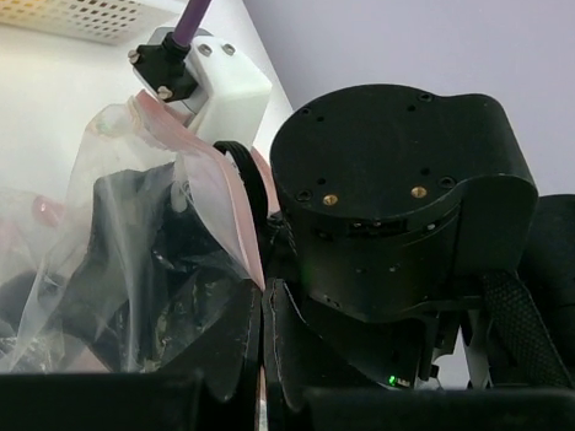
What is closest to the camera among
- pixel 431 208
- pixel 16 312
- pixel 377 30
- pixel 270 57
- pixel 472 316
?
pixel 431 208

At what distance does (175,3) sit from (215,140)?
29.2 centimetres

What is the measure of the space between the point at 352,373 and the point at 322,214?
0.049 meters

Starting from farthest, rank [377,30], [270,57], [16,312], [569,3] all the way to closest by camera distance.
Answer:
[270,57]
[377,30]
[569,3]
[16,312]

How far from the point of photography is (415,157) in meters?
0.127

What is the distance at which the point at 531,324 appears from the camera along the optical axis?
0.491ft

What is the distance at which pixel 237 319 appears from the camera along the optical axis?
0.108 meters

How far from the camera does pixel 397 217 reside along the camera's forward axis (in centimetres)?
11.7

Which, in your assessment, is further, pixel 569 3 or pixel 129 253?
pixel 569 3

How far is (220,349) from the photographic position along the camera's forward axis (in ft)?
0.295

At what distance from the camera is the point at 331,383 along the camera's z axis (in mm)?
75

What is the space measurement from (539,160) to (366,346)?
20.04 inches

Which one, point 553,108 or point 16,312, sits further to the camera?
point 553,108

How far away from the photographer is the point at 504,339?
15.4cm

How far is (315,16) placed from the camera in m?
0.745

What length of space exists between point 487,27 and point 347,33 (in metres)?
0.194

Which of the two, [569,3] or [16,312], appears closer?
[16,312]

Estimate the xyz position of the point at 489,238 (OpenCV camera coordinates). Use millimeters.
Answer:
(57, 7, 140)

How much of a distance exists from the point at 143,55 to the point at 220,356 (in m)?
0.146

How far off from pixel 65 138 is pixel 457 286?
14.25 inches

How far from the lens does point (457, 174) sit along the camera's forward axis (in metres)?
0.121

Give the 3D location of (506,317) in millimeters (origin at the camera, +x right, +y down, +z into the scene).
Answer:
(68, 32, 152)

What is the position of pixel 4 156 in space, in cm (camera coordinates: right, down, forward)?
(-21.7, -4.5, 35.5)
